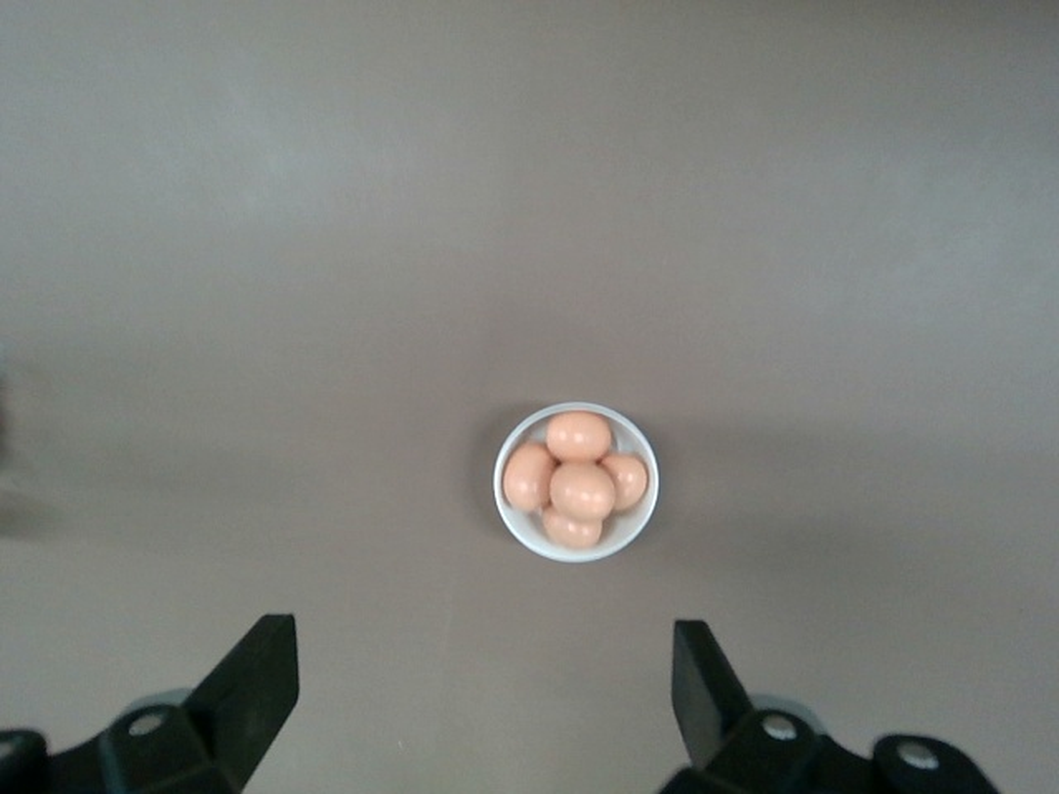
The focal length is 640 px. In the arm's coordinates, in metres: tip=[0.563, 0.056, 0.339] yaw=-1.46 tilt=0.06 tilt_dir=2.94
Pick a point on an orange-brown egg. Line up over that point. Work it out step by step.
Orange-brown egg: pixel (531, 463)
Where the gripper would land: (523, 399)
Gap right in the image ≈ 0.007 m
Gap up in the image ≈ -0.038 m
Image right, in the arm's axes = (cos(yaw), sin(yaw)) = (cos(-1.46), sin(-1.46)) = (0.111, -0.994)
Image up, in the arm's axes = (-sin(yaw), cos(yaw)) = (0.994, 0.111)
Move = gap right × image right + gap up × image up = 0.007 × (0.111, -0.994) + (-0.038) × (0.994, 0.111) = (-0.037, -0.011) m
Goal = tip + move = (0.563, 0.056) + (-0.037, -0.011) = (0.526, 0.045) m
Length of the move = √((-0.037)² + (-0.011)²) = 0.039 m
Lined up already (within 0.02 m)? 0.039 ≥ 0.02, so no
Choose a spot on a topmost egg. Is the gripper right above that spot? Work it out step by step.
Topmost egg: pixel (579, 434)
Where the gripper would land: (523, 399)
Gap right in the image ≈ 0.042 m
Gap up in the image ≈ -0.016 m
Image right, in the arm's axes = (cos(yaw), sin(yaw)) = (cos(-1.46), sin(-1.46)) = (0.111, -0.994)
Image up, in the arm's axes = (-sin(yaw), cos(yaw)) = (0.994, 0.111)
Move = gap right × image right + gap up × image up = 0.042 × (0.111, -0.994) + (-0.016) × (0.994, 0.111) = (-0.011, -0.044) m
Goal = tip + move = (0.563, 0.056) + (-0.011, -0.044) = (0.552, 0.012) m
Length of the move = √((-0.011)² + (-0.044)²) = 0.045 m
Lined up (within 0.02 m)? 0.045 ≥ 0.02, so no
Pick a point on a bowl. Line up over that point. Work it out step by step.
Bowl: pixel (622, 525)
Where the gripper would land: (523, 399)
Gap right in the image ≈ 0.075 m
Gap up in the image ≈ -0.090 m
Image right, in the arm's axes = (cos(yaw), sin(yaw)) = (cos(-1.46), sin(-1.46)) = (0.111, -0.994)
Image up, in the arm's axes = (-sin(yaw), cos(yaw)) = (0.994, 0.111)
Move = gap right × image right + gap up × image up = 0.075 × (0.111, -0.994) + (-0.090) × (0.994, 0.111) = (-0.081, -0.085) m
Goal = tip + move = (0.563, 0.056) + (-0.081, -0.085) = (0.482, -0.029) m
Length of the move = √((-0.081)² + (-0.085)²) = 0.117 m
Lined up already (within 0.02 m)? 0.117 ≥ 0.02, so no
